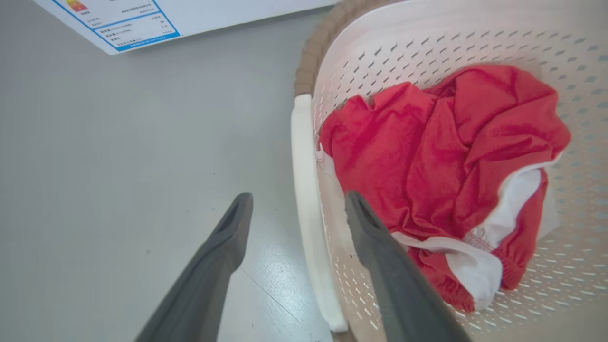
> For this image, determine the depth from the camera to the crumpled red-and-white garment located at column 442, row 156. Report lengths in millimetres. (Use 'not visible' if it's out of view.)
Approx. 201 mm.
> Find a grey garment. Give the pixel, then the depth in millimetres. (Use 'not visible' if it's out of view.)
not visible
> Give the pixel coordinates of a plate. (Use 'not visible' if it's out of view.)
not visible
